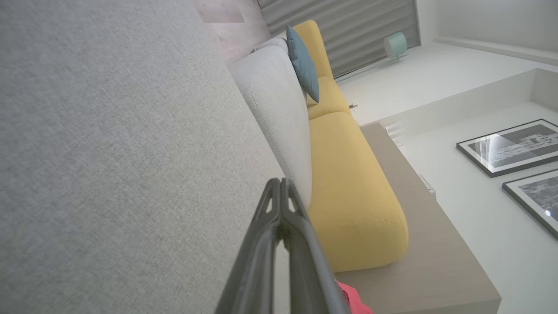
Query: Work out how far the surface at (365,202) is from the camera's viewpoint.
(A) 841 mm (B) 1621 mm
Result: A
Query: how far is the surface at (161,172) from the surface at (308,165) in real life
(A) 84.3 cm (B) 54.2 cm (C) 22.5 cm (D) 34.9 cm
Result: A
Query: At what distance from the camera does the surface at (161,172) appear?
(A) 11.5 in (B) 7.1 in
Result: B
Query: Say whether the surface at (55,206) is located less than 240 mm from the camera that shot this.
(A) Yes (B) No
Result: A
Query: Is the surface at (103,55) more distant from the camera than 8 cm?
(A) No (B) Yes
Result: B
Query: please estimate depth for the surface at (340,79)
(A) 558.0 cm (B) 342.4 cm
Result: B
